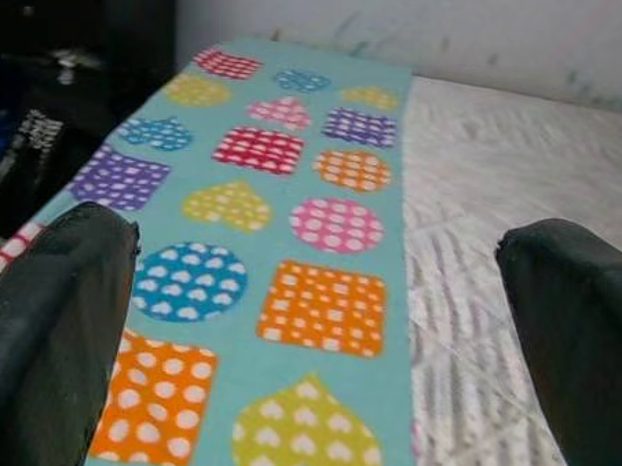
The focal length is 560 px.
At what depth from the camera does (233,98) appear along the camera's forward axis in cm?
105.7

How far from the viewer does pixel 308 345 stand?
587 mm

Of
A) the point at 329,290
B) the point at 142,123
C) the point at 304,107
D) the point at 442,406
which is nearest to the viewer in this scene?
the point at 442,406

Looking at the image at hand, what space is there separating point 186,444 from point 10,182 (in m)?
0.904

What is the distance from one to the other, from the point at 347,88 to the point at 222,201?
0.525 metres

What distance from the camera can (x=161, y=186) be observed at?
2.582 feet

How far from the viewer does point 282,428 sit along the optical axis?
0.501 meters

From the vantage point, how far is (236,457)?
18.50 inches

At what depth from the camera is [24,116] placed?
1120mm

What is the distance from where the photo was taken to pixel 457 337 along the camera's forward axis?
0.636m

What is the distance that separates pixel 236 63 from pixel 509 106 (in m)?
0.611

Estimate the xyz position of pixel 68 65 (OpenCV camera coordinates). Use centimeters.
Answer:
(-49.9, -34.6, 111.3)

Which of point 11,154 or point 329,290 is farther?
point 11,154

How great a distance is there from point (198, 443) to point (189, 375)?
0.072 m

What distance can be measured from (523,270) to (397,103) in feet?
3.658

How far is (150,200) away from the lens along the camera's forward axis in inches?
29.74

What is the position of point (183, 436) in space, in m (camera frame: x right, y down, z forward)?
(-0.108, 0.172, 0.477)

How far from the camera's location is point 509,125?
1.168 metres

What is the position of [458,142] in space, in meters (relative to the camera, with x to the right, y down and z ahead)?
(0.277, -0.172, 1.065)

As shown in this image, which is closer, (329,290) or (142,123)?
(329,290)

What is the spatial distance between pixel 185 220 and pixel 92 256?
66.4 centimetres

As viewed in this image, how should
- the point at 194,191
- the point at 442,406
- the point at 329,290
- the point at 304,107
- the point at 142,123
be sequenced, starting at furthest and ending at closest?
the point at 304,107 → the point at 142,123 → the point at 194,191 → the point at 329,290 → the point at 442,406

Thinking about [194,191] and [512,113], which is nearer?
[194,191]
